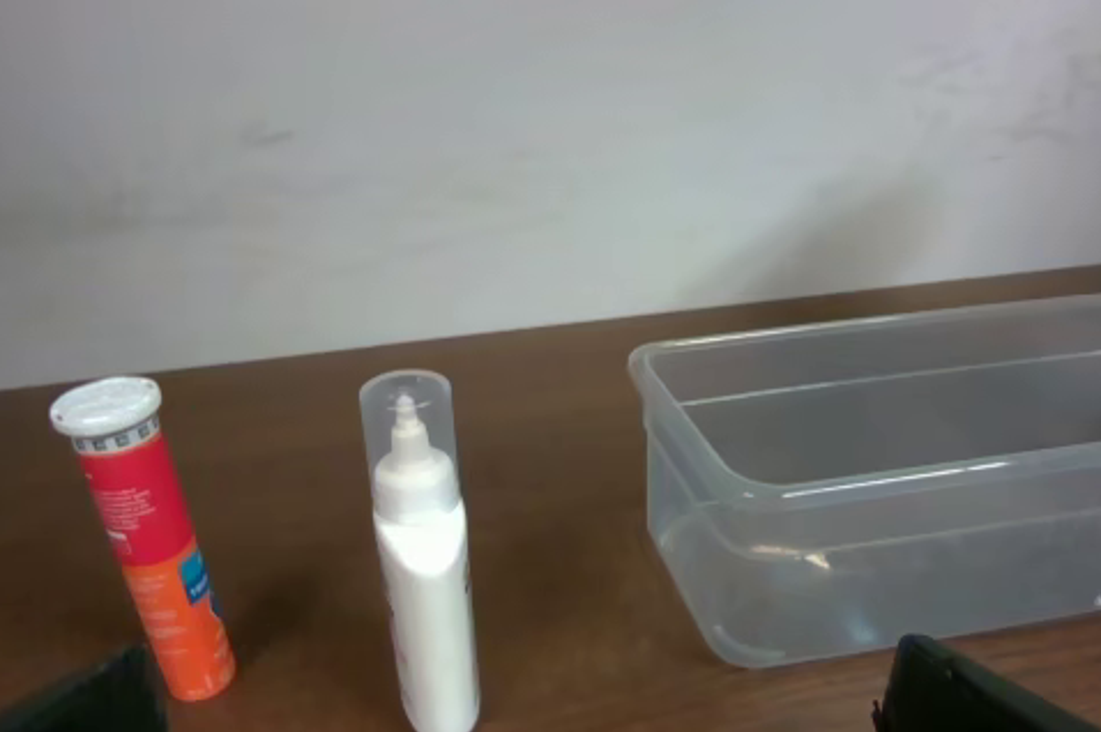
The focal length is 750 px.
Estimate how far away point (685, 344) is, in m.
0.36
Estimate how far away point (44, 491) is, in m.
0.46
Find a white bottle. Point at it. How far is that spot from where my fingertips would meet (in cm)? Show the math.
Where the fingertips would meet: pixel (521, 680), depth: about 9.5 cm
White bottle: pixel (448, 705), depth: about 27.8 cm
Ahead = object depth - fingertip depth = 27.8 - 9.5 = 18.3 cm
Right of the fingertips: about -2.9 cm
Down from the fingertips: about 7.4 cm
Straight-line distance = sqrt(ahead^2 + right^2 + down^2) = sqrt(18.3^2 + (-2.9)^2 + 7.4^2) = 20.0 cm
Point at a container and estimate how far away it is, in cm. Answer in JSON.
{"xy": [945, 473], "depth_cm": 26.7}
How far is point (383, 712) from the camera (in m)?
0.30
